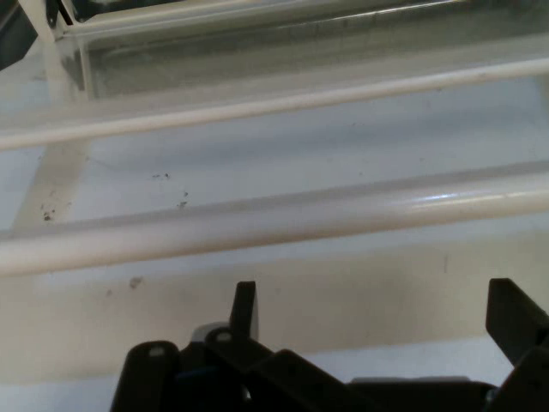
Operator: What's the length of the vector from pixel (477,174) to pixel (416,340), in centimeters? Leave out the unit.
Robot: 12.8
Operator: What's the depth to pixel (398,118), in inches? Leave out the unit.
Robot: 15.8
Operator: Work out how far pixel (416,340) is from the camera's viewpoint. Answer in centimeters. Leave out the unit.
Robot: 29.7
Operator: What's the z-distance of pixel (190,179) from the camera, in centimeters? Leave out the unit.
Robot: 39.4
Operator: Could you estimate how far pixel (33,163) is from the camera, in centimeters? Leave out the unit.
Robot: 42.7
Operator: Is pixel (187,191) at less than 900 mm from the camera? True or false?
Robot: True.
